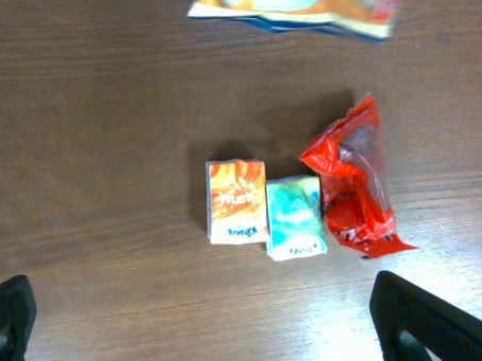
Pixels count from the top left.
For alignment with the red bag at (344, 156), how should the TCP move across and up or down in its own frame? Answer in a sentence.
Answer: The gripper should go 13.2 centimetres to the right and 5.8 centimetres down.
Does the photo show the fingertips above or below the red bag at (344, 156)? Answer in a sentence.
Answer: In the photo, the fingertips are below the red bag at (344, 156).
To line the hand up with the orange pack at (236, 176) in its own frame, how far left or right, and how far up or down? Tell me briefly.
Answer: Shift 2.8 centimetres to the right and 6.7 centimetres down.
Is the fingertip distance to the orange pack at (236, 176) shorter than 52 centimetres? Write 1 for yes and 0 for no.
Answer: 1
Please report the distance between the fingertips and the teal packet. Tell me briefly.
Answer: Distance from the fingertips to the teal packet: 23.6 centimetres.
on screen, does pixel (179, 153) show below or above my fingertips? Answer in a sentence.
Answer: Pixel (179, 153) appears above the fingertips in the photo.
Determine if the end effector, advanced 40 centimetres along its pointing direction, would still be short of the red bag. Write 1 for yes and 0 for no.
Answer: 0
